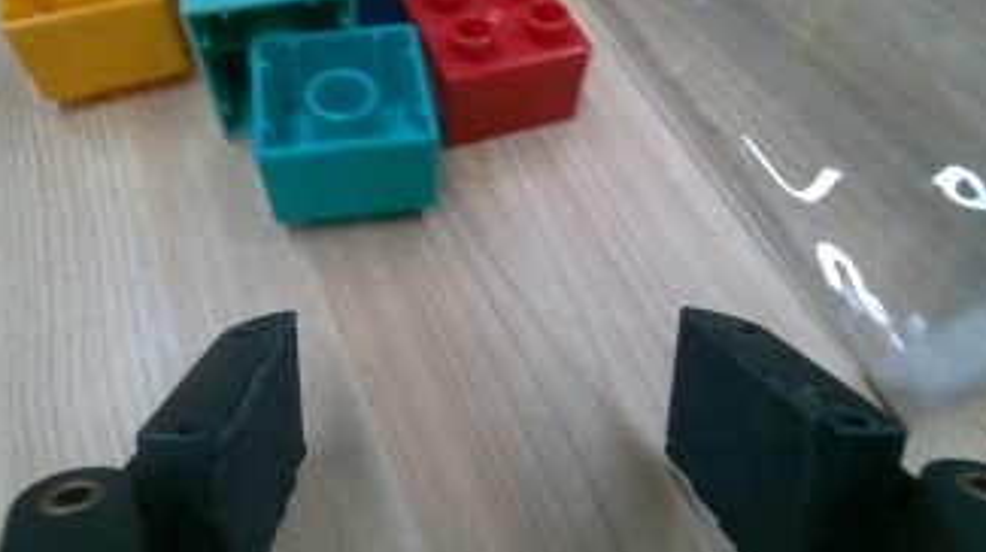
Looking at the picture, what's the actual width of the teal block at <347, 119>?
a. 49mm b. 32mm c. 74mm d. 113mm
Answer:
b
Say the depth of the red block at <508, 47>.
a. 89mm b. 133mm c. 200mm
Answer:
b
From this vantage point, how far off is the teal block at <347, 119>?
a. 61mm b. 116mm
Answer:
b
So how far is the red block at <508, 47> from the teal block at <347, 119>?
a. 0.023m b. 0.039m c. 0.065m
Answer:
b
